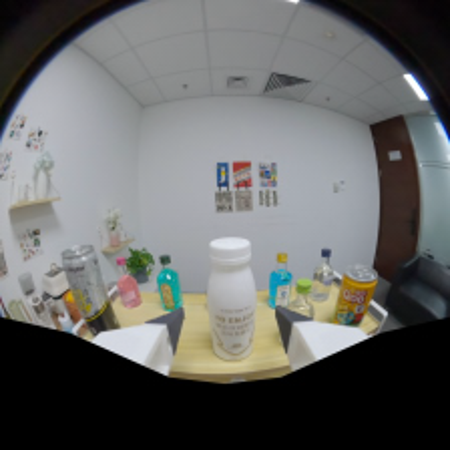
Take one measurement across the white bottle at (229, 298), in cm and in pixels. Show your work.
Actual span ≈ 4.7 cm
Opposite edges: (207, 298), (256, 298)
Apparent span = 256 − 207 = 49 px
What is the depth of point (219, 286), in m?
0.16
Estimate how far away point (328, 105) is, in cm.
165.5
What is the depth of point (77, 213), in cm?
88.9
